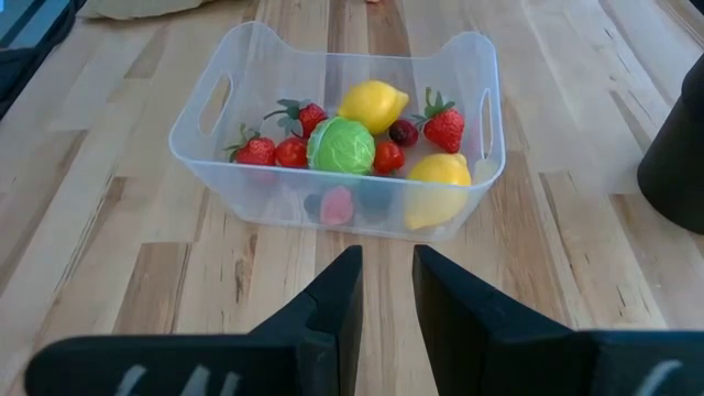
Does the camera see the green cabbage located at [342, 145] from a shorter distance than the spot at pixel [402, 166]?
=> Yes
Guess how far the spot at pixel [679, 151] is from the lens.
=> Close to 23.5 centimetres.
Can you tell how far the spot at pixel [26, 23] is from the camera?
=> The depth is 42.1 centimetres.
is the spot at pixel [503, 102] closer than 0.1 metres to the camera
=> No
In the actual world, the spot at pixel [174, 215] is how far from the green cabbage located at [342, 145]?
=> Close to 14.4 centimetres.
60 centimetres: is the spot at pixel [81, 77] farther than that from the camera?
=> No
